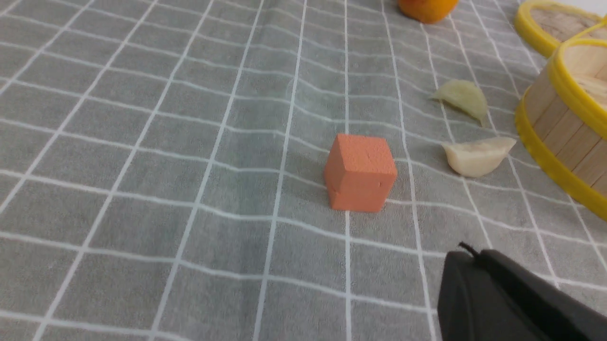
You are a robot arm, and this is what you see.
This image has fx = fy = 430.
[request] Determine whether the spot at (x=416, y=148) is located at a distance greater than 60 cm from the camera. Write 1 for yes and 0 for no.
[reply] 0
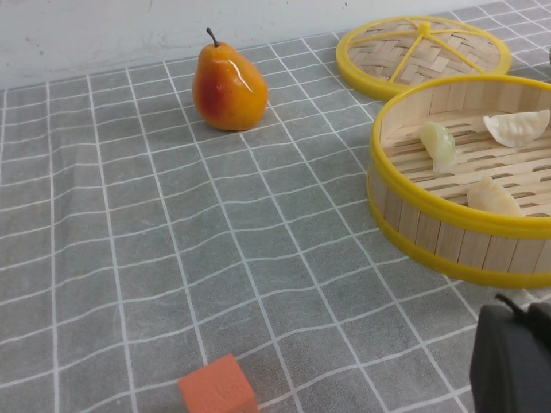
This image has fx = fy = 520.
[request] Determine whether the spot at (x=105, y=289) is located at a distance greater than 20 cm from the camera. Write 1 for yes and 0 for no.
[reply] 1
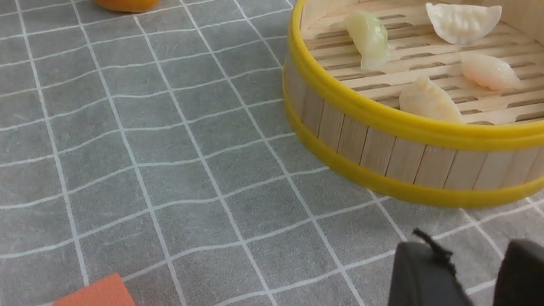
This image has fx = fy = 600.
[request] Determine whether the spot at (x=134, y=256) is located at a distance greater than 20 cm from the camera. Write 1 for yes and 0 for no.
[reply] 1
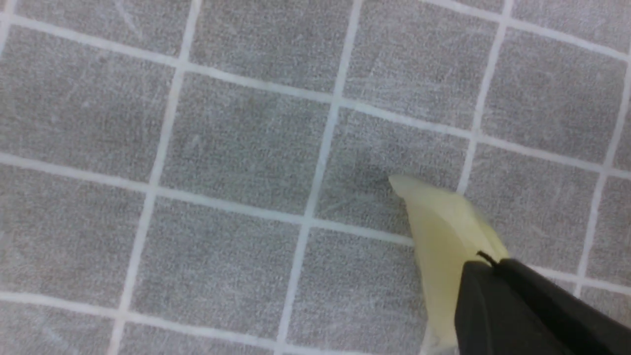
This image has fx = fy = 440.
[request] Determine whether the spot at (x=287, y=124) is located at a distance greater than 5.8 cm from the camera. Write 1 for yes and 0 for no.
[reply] 1
